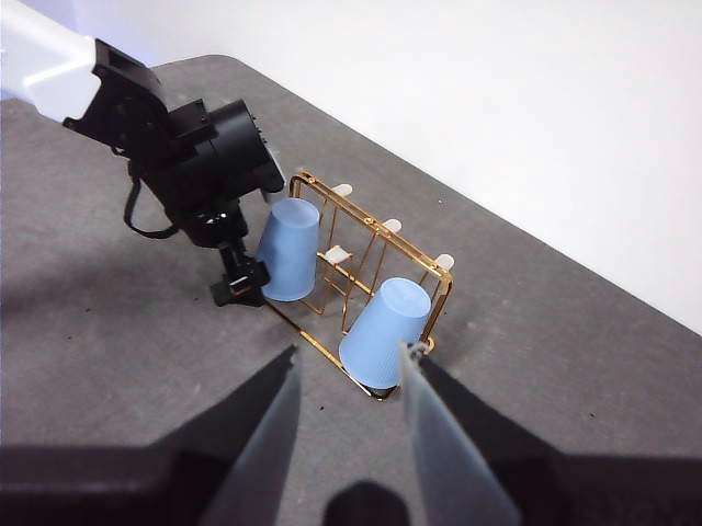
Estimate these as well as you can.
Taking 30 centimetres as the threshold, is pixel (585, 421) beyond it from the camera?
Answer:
yes
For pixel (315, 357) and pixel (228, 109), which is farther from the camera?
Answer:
pixel (315, 357)
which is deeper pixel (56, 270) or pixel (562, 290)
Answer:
pixel (562, 290)
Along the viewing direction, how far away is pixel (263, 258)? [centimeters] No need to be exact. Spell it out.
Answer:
fifty-seven centimetres
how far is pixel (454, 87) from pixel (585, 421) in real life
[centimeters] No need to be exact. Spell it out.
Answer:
fifty-five centimetres
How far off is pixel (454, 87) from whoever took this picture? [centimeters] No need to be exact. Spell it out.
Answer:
eighty-four centimetres
